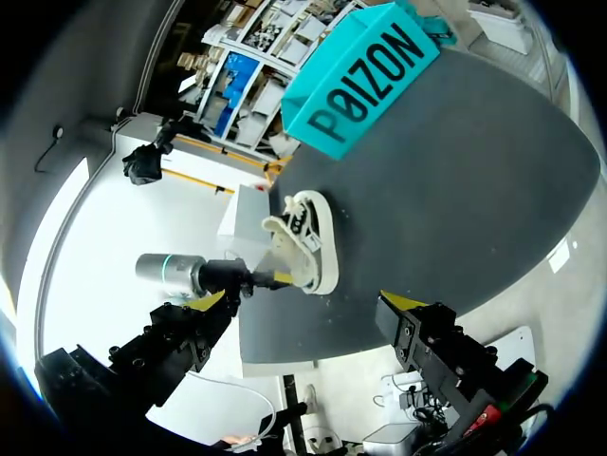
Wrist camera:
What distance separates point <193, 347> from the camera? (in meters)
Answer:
0.064m
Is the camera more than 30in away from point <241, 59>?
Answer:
yes
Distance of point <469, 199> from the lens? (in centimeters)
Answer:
19.8cm
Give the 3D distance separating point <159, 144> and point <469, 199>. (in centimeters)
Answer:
239.8cm
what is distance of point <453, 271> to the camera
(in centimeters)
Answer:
19.8cm
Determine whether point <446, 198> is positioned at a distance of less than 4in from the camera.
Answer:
no
